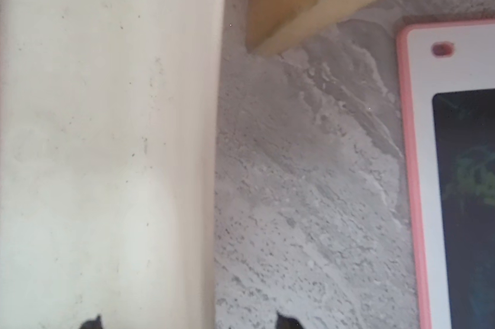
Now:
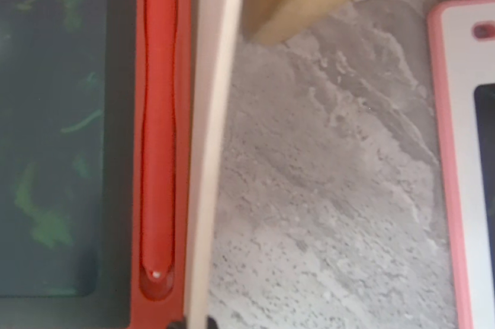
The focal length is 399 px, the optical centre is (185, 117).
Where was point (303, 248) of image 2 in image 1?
[292, 224]
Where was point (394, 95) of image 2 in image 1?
[368, 100]
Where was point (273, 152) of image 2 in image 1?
[268, 144]
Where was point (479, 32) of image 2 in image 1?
[437, 50]
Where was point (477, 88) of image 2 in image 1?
[435, 96]
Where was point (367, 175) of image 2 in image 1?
[345, 165]
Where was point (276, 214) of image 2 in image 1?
[270, 196]
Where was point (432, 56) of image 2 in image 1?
[399, 68]
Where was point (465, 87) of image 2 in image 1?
[425, 94]
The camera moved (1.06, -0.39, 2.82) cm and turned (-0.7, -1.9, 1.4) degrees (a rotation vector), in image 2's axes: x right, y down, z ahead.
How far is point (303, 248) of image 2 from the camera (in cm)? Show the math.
Same point in image 1: (292, 224)
Lens distortion: small, but non-square pixels can throw off triangulation
Depth ≈ 14.1 cm
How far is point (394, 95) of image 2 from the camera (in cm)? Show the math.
Same point in image 1: (368, 100)
Lens distortion: small
Corrected for the turn = (368, 100) rotated by (0.7, 1.9, -1.4) degrees = (384, 90)
Parallax in x = 384 − 394 = -10 px
Pixels from centre = 384 − 185 = 199 px
Depth = (focal length × move right − pixels from centre × move ahead) ÷ parallax = (399 × 1.06 − 199 × 2.82) ÷ (-10) = (422.94 − 561.18) ÷ (-10) = -138.24 ÷ (-10) = 13.8 cm
